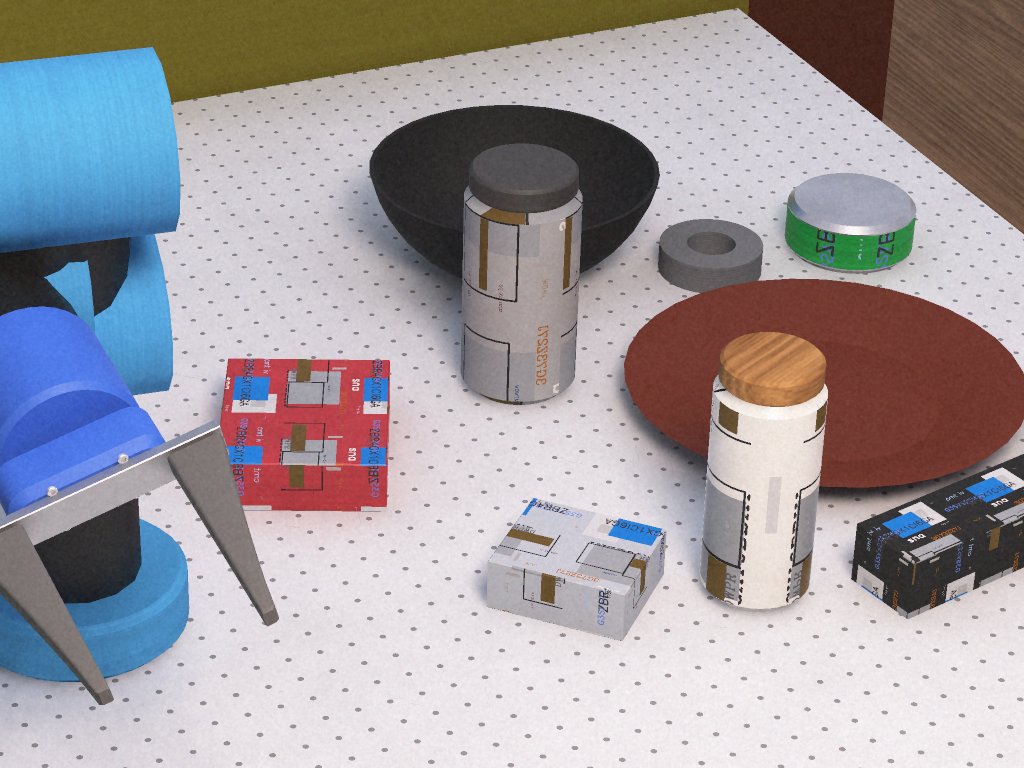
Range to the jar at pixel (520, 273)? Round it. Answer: 1.7 metres
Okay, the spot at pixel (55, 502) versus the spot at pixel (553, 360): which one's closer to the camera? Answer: the spot at pixel (55, 502)
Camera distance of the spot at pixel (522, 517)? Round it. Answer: 1.6 metres
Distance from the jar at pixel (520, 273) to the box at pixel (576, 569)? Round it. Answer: 0.2 metres
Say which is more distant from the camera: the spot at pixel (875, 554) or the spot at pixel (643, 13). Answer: the spot at pixel (643, 13)
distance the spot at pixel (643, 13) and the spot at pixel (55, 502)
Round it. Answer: 1.1 metres
